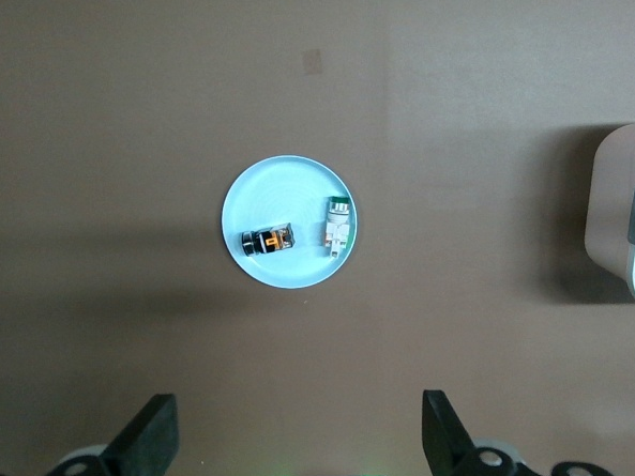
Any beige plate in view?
No.
